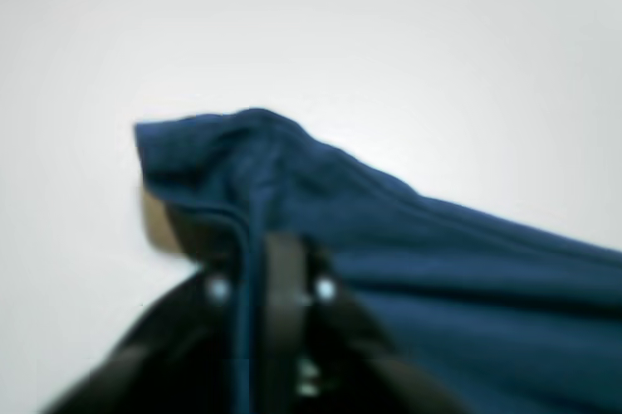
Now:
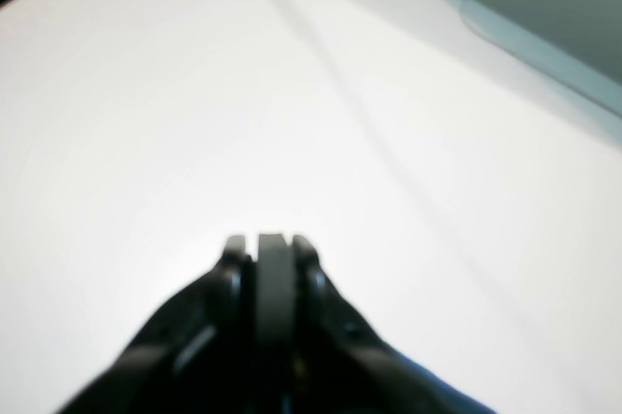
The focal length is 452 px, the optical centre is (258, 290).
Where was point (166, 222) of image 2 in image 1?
[196, 8]
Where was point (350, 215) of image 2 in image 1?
out of view
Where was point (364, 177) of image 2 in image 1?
out of view
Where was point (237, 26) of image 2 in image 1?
out of view
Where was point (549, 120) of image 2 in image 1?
out of view
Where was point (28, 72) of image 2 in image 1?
out of view
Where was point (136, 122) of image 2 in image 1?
out of view
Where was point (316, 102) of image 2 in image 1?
out of view
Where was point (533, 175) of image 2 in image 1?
out of view
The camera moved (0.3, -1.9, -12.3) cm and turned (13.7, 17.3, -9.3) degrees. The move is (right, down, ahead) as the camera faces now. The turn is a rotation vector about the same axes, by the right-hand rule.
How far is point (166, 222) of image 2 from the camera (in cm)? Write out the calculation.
Same point in image 1: (196, 8)
Lens distortion: small
With the camera's turn undone = (196, 8) rotated by (-13.7, -17.3, 9.3) degrees = (101, 111)
Parallax in y = 111 − 222 = -111 px
Pixels from centre = 111 − 290 = -179 px
Depth = (focal length × move down − pixels from centre × move ahead) ÷ parallax = (452 × (-1.9) − (-179) × (-12.3)) ÷ (-111) = (-858.8 − 2201.7) ÷ (-111) = -3060.5 ÷ (-111) = 27.6 cm
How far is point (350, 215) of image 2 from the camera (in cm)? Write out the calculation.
Same point in image 1: out of view, so can't triangulate
Depth by eye ≈ 31.3 cm
